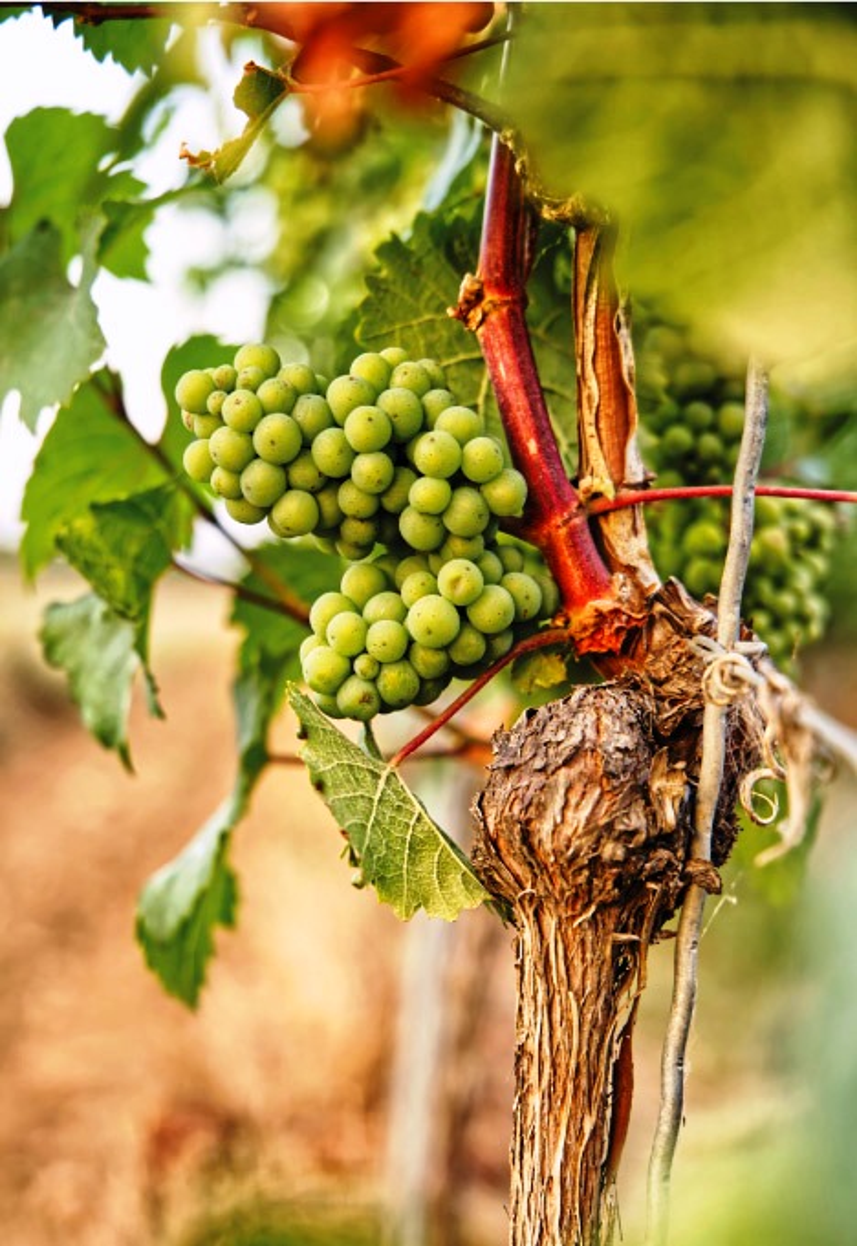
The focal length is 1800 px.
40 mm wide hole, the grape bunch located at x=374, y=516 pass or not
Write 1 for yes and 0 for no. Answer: 0
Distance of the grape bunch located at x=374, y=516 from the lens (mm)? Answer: 513 mm.
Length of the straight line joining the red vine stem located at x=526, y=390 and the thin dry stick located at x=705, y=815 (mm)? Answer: 137 mm.
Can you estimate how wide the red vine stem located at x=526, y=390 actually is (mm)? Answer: 13 mm.
